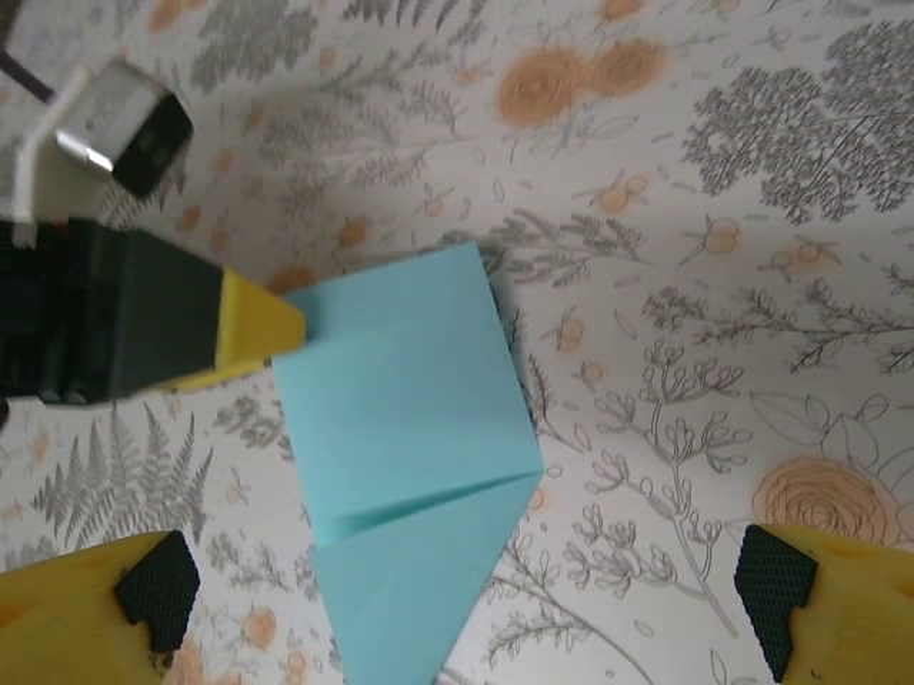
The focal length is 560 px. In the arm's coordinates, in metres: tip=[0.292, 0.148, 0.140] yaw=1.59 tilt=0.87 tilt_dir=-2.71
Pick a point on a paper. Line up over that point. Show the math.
Paper: pixel (417, 450)
Spot straight below the gripper: (615, 544)
Gap right in the picture ≈ -0.073 m
Gap up in the picture ≈ 0.037 m
Picture right, in the arm's axes = (cos(yaw), sin(yaw)) = (cos(1.59), sin(1.59)) = (-0.019, 1.000)
Picture up, in the arm's axes = (-sin(yaw), cos(yaw)) = (-1.000, -0.019)
Move = gap right × picture right + gap up × picture up = -0.073 × (-0.019, 1.000) + 0.037 × (-1.000, -0.019) = (-0.036, -0.074) m
Target = tip + move = (0.292, 0.148) + (-0.036, -0.074) = (0.256, 0.074) m
Distance to move = √((-0.036)² + (-0.074)²) = 0.082 m
Lined up before the move (within 0.02 m)? 0.082 ≥ 0.02, so no
